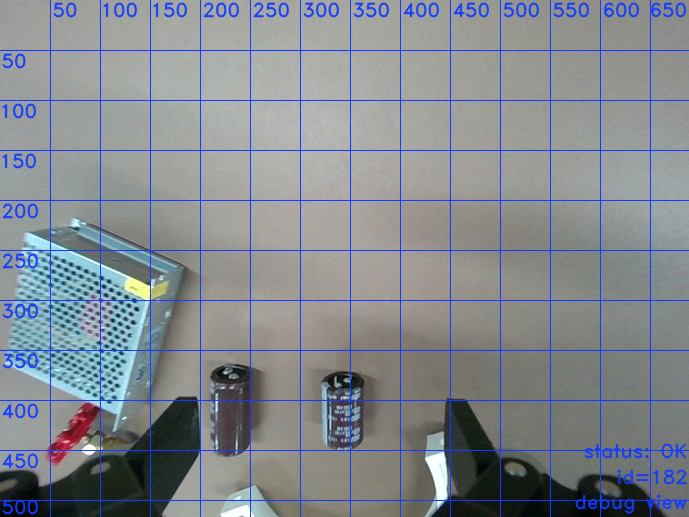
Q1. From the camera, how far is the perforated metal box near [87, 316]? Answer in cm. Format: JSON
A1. {"estimate_cm": 29.2}

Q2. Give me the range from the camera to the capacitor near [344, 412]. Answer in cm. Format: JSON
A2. {"estimate_cm": 28.7}

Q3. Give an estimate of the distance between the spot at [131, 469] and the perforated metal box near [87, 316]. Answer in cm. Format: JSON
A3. {"estimate_cm": 22.9}

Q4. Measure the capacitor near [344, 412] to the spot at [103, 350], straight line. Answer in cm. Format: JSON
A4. {"estimate_cm": 18.0}

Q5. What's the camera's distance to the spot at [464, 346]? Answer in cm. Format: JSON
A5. {"estimate_cm": 28.9}

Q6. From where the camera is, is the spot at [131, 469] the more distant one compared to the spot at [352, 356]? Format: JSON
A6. {"estimate": false}

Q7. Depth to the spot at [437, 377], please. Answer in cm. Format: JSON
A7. {"estimate_cm": 29.8}

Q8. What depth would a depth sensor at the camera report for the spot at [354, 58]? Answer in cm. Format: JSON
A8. {"estimate_cm": 26.1}

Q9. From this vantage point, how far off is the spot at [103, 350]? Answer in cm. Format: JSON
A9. {"estimate_cm": 29.9}

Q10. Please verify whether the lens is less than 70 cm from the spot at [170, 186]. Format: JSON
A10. {"estimate": true}

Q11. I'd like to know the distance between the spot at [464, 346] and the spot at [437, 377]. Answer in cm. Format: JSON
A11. {"estimate_cm": 3.0}

